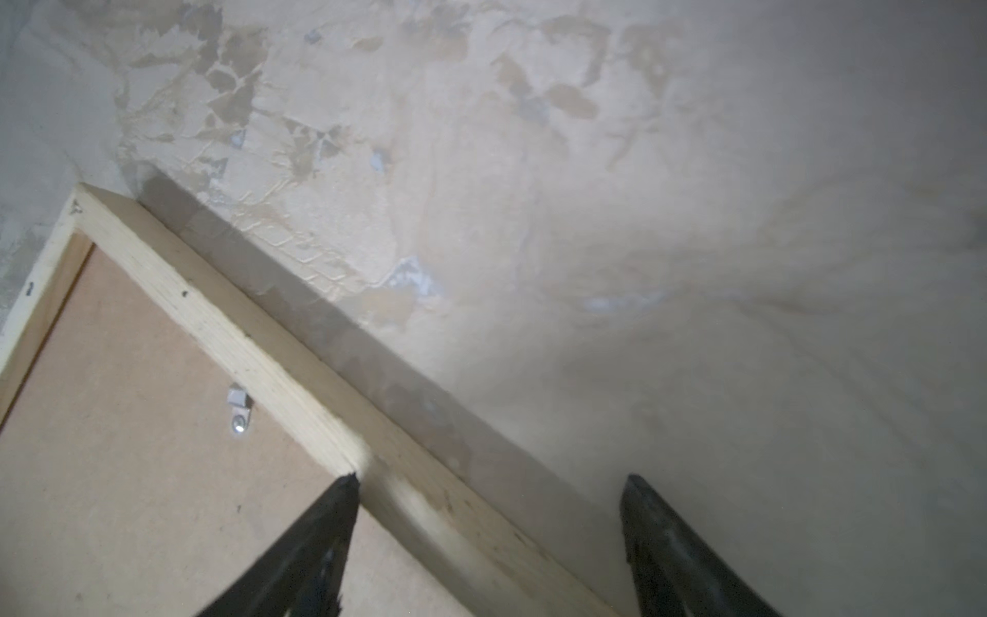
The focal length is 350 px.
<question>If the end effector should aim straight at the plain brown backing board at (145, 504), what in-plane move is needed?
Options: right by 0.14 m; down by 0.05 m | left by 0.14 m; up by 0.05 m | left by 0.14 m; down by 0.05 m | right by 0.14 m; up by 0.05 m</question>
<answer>left by 0.14 m; down by 0.05 m</answer>
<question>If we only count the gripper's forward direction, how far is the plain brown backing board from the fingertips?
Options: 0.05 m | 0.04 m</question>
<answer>0.04 m</answer>
